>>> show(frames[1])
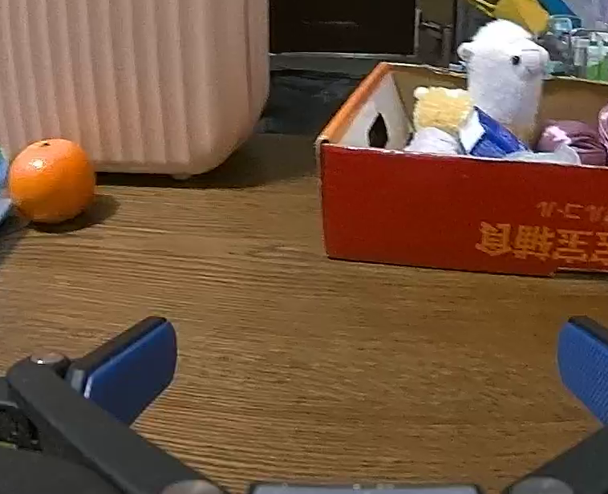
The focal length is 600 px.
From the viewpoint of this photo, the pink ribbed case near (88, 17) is 39.0 centimeters away.
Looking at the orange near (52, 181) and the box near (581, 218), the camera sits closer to the box.
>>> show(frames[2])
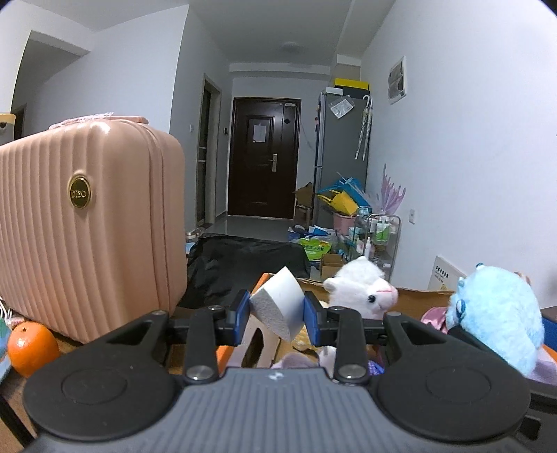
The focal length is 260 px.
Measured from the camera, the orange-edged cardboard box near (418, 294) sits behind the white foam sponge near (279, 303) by 15.4 centimeters.
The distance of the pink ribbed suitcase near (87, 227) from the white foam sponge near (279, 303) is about 16.4 centimeters.
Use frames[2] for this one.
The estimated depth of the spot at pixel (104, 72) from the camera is 201.5 centimeters.
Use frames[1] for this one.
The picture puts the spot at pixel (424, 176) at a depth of 30.7 centimeters.
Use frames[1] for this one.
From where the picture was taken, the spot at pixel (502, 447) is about 21.6 centimeters away.
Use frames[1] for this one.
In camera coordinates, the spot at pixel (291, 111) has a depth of 123.6 centimeters.
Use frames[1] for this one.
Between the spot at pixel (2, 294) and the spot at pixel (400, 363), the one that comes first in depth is the spot at pixel (400, 363).
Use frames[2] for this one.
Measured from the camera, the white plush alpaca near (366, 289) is 20.8 centimeters away.
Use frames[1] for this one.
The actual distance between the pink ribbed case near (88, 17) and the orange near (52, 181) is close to 12.1 centimeters.
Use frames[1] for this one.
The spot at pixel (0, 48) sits 40.9 centimeters from the camera.
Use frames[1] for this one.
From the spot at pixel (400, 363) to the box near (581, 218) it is 12.6 centimeters.
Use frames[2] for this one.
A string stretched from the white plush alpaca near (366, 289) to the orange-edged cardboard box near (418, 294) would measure 13.1 centimeters.
